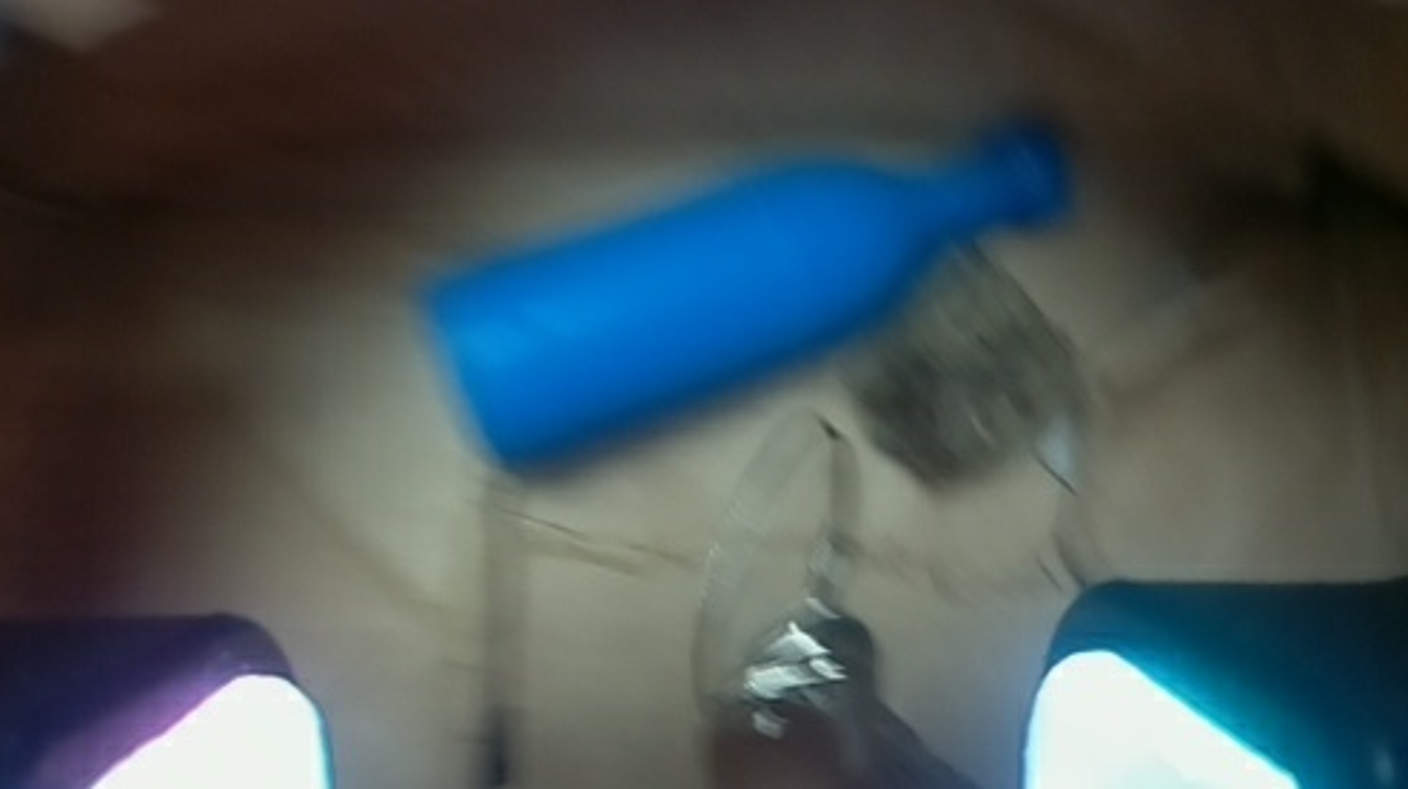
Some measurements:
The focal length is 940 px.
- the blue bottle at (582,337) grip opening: 3.0 cm
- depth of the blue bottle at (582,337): 14.3 cm
